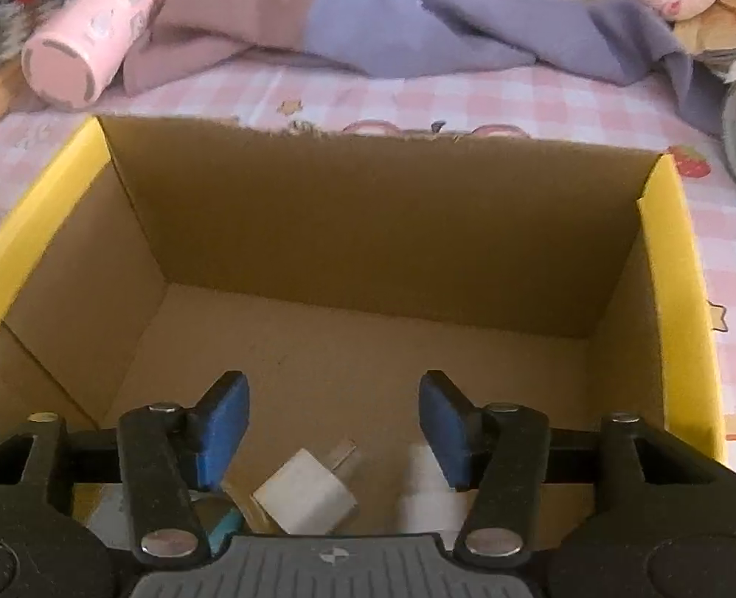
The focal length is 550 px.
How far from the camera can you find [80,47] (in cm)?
38.0

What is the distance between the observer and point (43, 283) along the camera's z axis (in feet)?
0.649

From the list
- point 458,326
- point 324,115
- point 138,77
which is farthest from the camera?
point 138,77

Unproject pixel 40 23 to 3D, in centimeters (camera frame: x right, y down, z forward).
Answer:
(-37.6, -31.2, 49.6)

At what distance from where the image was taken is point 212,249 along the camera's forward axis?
270 millimetres

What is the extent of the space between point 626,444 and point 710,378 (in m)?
0.060

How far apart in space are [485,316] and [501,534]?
210 millimetres

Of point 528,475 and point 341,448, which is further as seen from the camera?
point 341,448

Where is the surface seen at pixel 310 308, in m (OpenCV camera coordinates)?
(-0.030, 0.005, 0.290)

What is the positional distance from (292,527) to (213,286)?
0.502 ft

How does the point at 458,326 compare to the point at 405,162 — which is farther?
the point at 458,326

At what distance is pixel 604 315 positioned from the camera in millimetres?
233

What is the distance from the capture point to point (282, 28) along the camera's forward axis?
1.362 ft

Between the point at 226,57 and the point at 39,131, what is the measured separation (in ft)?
0.623

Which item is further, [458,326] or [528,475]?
[458,326]

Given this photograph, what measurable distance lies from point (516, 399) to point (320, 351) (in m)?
0.099

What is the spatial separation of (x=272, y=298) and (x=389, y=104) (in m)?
0.197

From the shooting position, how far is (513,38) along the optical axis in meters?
0.419

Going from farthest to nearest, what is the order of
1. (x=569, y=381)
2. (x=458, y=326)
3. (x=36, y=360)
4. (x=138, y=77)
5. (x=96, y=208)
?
(x=138, y=77), (x=458, y=326), (x=569, y=381), (x=96, y=208), (x=36, y=360)

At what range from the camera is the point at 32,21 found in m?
0.505

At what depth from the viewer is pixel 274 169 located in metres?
0.217

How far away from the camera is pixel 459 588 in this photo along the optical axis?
52 millimetres

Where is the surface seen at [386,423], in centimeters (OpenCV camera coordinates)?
(0.9, 5.8, 25.2)
